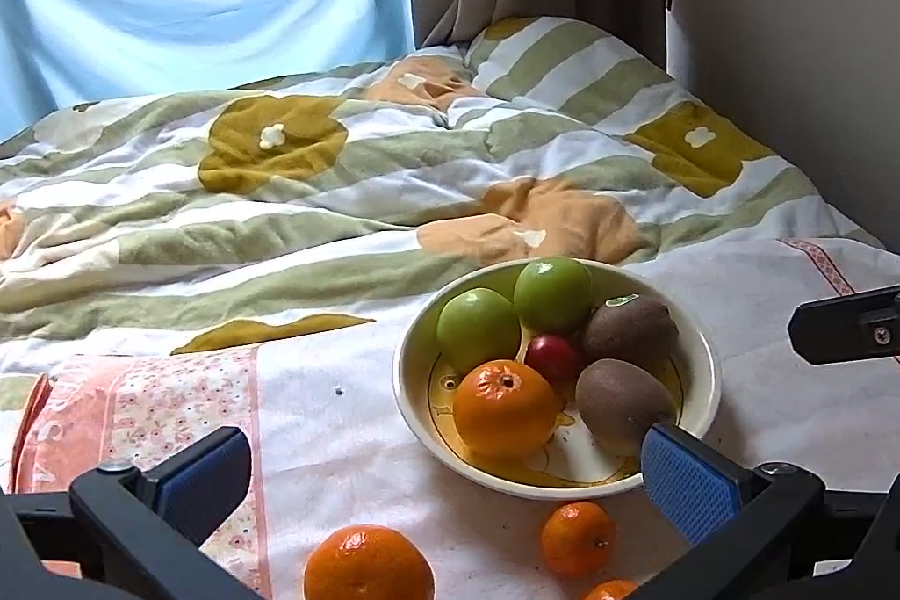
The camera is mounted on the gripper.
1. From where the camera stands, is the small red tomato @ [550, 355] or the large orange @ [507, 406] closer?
the large orange
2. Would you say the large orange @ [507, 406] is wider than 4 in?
no
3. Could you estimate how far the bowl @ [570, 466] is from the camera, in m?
0.363 m
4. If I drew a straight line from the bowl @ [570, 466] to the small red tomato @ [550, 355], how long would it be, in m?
0.072 m
